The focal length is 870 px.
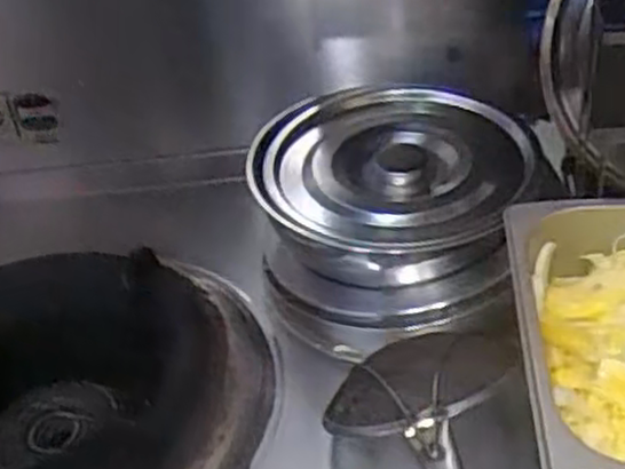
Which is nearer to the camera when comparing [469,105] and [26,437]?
[26,437]

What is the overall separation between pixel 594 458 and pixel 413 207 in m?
0.36

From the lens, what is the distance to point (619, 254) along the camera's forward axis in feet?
2.34

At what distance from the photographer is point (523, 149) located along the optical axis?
908 millimetres

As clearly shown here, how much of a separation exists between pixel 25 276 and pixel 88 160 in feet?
0.99

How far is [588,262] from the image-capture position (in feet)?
2.36

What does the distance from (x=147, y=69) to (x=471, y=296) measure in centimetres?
82.3

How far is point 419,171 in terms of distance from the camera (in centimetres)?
88.3

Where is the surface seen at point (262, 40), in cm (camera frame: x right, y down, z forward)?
(-7.2, -28.2, 126.1)

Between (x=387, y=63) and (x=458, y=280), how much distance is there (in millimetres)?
498

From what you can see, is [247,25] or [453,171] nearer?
[453,171]

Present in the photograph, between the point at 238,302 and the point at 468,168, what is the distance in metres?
0.28

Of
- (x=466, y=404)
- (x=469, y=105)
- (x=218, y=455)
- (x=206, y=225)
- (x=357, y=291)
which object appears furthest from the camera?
(x=206, y=225)

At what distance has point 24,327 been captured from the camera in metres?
0.90

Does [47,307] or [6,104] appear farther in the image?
[6,104]

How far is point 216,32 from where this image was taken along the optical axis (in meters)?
1.31

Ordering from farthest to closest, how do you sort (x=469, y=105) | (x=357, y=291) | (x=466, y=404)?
(x=469, y=105) → (x=357, y=291) → (x=466, y=404)

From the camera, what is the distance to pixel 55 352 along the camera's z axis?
35.45 inches

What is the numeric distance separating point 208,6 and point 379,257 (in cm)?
63.5

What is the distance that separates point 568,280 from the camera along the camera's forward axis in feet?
2.35

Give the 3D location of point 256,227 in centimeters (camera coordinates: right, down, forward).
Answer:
(-7.1, -1.0, 112.0)

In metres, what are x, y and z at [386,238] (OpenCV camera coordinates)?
(0.068, 0.004, 0.806)

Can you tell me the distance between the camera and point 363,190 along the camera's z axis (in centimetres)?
87.8
